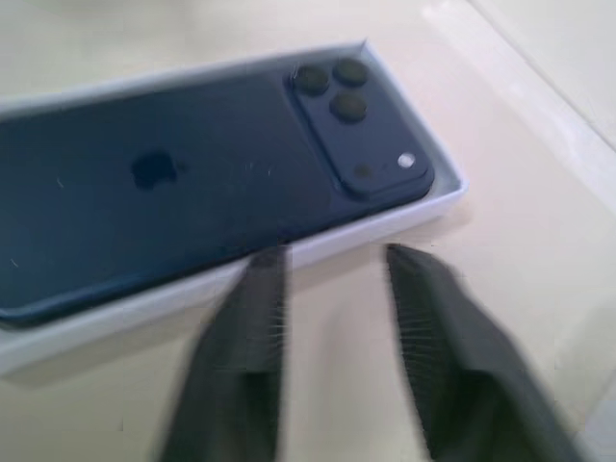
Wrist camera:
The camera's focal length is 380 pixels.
### Which is farther away in this picture, point (x=88, y=313) or point (x=389, y=204)?
(1) point (x=389, y=204) (2) point (x=88, y=313)
1

### distance camera point (x=402, y=328)
(1) 5.8 inches (2) 9.7 inches (3) 3.4 inches
3

### the camera and point (x=111, y=307) more than 10 inches apart?
(1) Yes (2) No
2

### Roughly how much farther back than point (x=223, y=316) is point (x=341, y=140)?
(1) 3.1 inches (2) 8.5 inches (3) 5.1 inches
1

